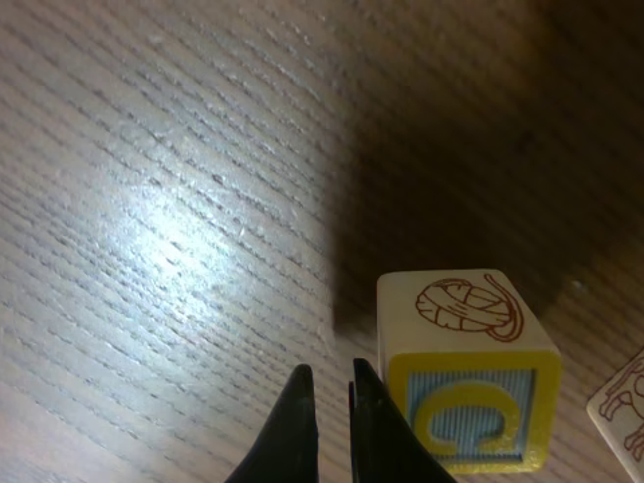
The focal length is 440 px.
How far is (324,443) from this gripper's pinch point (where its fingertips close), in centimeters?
3.8

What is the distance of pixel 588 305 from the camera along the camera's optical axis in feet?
0.340

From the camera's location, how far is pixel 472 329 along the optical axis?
0.081m

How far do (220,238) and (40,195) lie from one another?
4.2cm

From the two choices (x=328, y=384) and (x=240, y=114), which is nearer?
(x=240, y=114)

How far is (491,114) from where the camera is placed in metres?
0.088

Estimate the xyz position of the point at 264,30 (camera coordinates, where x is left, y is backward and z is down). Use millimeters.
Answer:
(11, -84, -41)

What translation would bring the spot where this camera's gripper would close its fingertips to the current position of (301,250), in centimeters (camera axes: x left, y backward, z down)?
(0.4, -0.7, -3.2)

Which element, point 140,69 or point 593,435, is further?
point 593,435

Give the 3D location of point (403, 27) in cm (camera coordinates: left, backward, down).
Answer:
(-1.6, -8.3, -4.1)

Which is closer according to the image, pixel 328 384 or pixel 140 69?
pixel 140 69

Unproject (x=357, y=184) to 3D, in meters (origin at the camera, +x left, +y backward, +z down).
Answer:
(-0.008, -0.095, -0.012)

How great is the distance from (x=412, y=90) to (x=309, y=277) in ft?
0.156

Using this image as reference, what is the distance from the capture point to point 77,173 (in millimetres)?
97

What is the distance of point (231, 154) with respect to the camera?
0.094m

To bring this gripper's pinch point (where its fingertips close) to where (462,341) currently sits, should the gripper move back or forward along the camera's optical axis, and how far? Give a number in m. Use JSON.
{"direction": "back", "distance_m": 0.017}

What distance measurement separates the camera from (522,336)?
78 millimetres

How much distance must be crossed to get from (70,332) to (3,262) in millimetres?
24

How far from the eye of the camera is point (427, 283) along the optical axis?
9.7 cm

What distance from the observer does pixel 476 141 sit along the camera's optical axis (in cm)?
9.0

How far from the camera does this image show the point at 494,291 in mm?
92

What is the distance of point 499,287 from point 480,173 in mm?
25

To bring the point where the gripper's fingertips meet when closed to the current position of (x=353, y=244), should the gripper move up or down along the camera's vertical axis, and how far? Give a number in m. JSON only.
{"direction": "up", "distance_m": 0.034}

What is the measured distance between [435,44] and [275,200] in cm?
4.5

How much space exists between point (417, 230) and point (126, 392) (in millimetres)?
91
